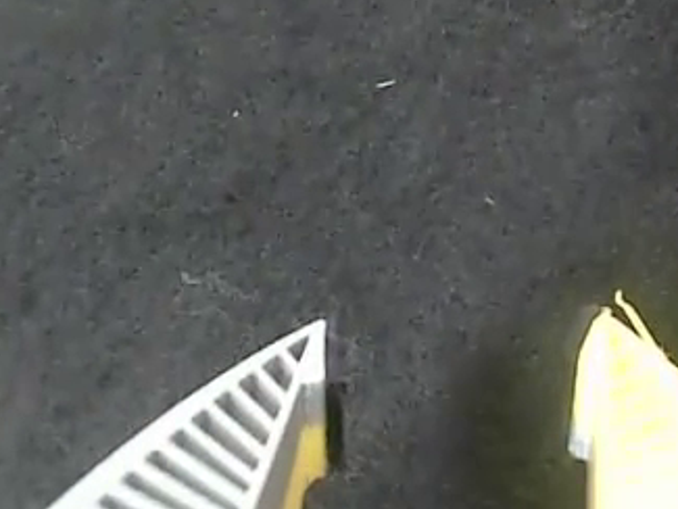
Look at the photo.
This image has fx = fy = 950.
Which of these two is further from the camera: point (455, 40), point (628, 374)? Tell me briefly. Point (455, 40) is farther.
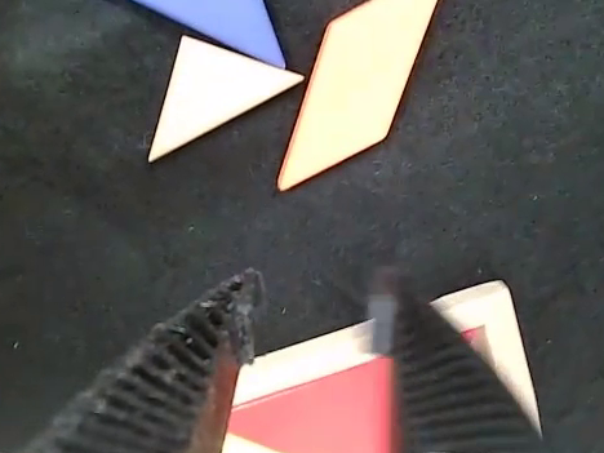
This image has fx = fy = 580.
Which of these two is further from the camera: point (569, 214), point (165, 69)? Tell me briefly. Point (569, 214) is farther.
